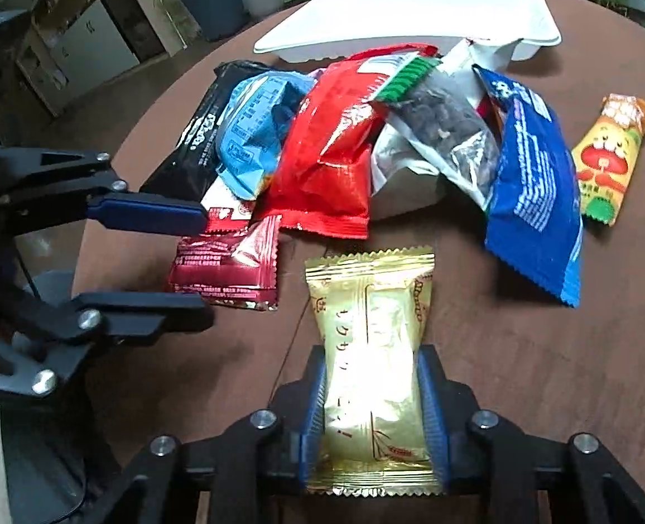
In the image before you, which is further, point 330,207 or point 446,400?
point 330,207

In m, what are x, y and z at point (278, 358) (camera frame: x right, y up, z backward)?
(-0.018, -0.037, -0.128)

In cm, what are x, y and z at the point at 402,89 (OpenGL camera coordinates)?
(2.3, 5.2, -9.1)

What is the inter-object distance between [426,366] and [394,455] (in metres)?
0.027

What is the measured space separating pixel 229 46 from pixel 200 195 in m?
0.370

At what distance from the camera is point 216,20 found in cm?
202.3

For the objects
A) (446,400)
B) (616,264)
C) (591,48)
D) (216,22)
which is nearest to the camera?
(446,400)

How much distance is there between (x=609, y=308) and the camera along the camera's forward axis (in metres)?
0.094

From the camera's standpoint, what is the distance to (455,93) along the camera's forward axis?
101 mm

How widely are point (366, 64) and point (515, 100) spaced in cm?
6.2

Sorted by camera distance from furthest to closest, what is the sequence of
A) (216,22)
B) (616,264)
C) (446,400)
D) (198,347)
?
(216,22), (198,347), (616,264), (446,400)

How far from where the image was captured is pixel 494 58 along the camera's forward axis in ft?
0.449

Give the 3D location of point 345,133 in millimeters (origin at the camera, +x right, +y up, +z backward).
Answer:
(7, 46, -115)

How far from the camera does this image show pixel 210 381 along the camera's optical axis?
13.3cm

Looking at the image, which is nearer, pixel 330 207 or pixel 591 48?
pixel 330 207

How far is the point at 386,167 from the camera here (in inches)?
4.30

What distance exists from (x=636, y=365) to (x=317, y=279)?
12.4 cm

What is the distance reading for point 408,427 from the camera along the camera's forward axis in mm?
85

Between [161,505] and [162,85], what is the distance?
2713mm

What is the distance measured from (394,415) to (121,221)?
0.127 metres

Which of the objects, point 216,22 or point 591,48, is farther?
point 216,22

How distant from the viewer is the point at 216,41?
7.303 feet

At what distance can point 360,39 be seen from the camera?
0.644ft
